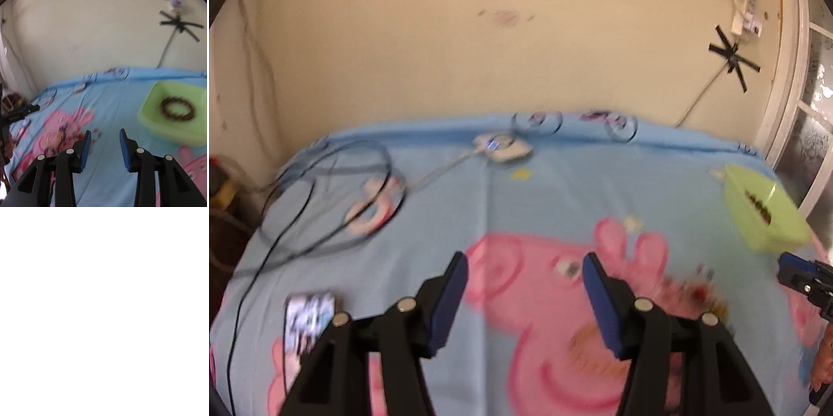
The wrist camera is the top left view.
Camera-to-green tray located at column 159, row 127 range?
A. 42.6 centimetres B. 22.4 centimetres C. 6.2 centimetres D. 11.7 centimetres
D. 11.7 centimetres

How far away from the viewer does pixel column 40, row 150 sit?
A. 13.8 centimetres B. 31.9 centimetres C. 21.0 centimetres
C. 21.0 centimetres

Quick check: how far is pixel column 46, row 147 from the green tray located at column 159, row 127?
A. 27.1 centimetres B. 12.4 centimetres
A. 27.1 centimetres

